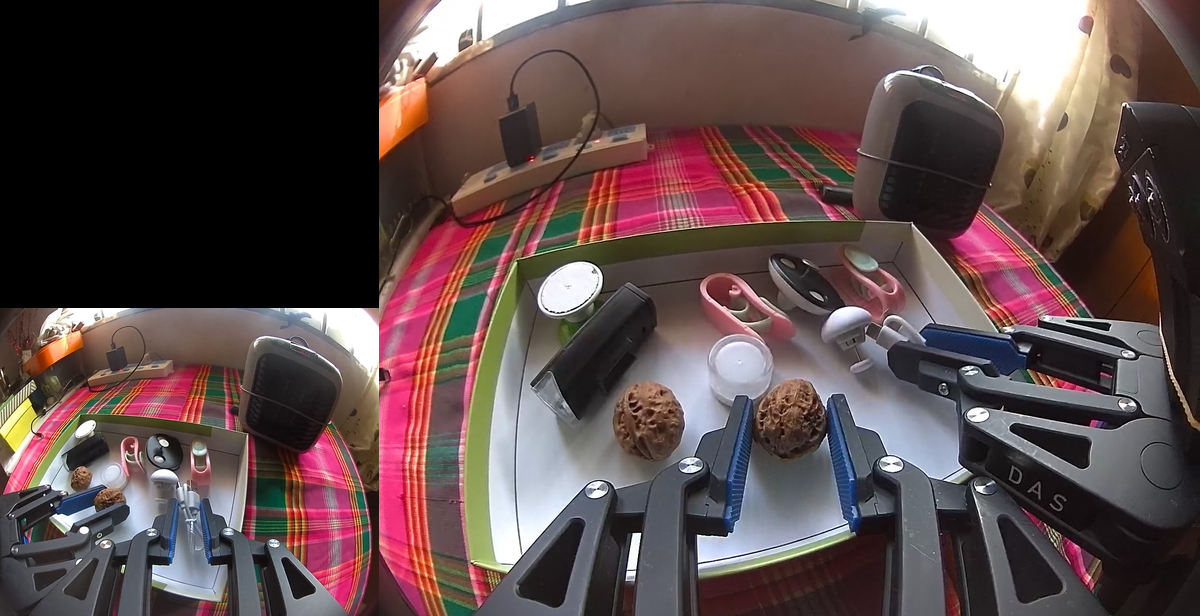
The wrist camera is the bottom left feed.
<question>Work out how far the point at <111, 363> is from the white plug @ <163, 478>.</question>
<answer>Approximately 385 mm.</answer>
<question>Give the depth of the white plug @ <163, 478> relative to the camera.</question>
<answer>Looks like 128 mm.</answer>
<question>Where along the depth axis is the heater @ <290, 394>, counting from the camera?</question>
<answer>The depth is 117 mm.</answer>
<question>Camera-to-point at <111, 363> range?</question>
<answer>306 mm or so.</answer>
<question>How far does the camera sit from the point at <94, 441>?</question>
<answer>154 mm from the camera.</answer>
<question>Next: the point at <285, 413> or the point at <277, 357>, which is closer to the camera?</question>
<answer>The point at <277, 357> is nearer the lens.</answer>
